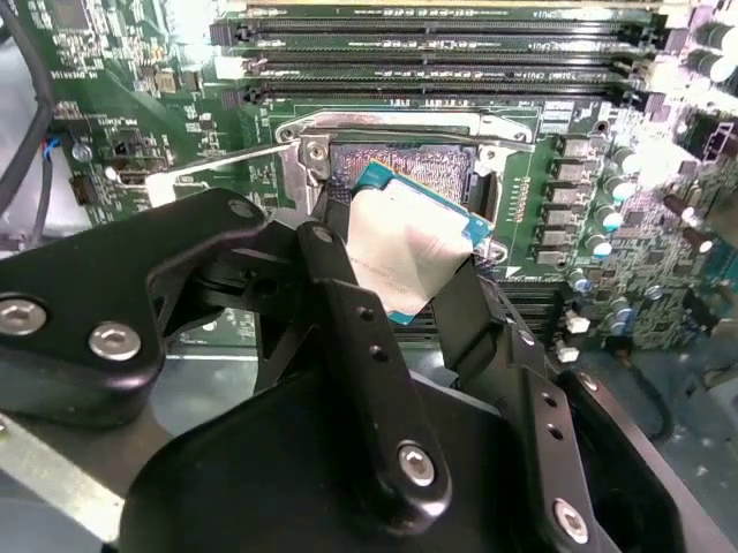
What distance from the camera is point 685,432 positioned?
207mm

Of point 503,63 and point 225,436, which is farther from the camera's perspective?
point 503,63

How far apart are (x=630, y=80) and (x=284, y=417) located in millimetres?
169

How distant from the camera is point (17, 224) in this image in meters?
0.229

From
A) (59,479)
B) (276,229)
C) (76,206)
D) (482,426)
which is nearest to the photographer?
(59,479)

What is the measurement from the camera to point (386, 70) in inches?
6.64

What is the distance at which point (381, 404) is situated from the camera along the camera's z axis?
6.7 centimetres

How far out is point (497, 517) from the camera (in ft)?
0.223

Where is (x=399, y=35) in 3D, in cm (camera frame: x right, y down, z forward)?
(1.1, -8.5, 16.1)

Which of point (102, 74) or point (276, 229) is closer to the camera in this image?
point (276, 229)

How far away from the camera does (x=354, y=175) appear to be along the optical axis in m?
0.190

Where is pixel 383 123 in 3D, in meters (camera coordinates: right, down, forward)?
(0.006, -0.059, 0.180)

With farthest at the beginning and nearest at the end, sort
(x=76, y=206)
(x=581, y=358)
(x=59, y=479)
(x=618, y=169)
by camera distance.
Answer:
(x=581, y=358) > (x=76, y=206) > (x=618, y=169) > (x=59, y=479)

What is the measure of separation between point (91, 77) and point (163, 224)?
0.129m

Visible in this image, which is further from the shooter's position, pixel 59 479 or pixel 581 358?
pixel 581 358

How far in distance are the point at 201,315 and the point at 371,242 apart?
0.063 meters

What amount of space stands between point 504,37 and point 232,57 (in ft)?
0.313

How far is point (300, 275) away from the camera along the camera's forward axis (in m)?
0.102

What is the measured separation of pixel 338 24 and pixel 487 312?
0.367 feet

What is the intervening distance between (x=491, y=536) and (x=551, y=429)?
0.089ft

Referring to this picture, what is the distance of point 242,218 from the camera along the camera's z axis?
10.2 centimetres

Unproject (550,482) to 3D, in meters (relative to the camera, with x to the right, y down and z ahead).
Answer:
(0.029, 0.033, 0.071)

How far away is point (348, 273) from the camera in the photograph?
0.101 metres
